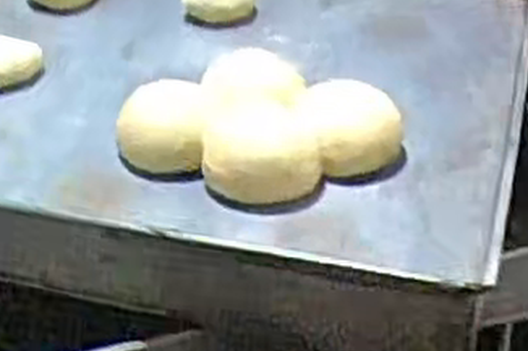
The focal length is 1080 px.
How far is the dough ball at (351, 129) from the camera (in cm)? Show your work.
Edges: (300, 110), (400, 110)
True span ≈ 6.4 cm
Span in pixels = 400 - 300 = 100 px
Distance = focal length * true span / span in pixels = 1080 * 6.4 / 100 = 69.1 cm
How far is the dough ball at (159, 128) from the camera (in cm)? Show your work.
Edges: (161, 78), (161, 177)
True span ≈ 6.3 cm
Span in pixels = 177 - 78 = 99 px
Distance = focal length * true span / span in pixels = 1080 * 6.3 / 99 = 68.7 cm
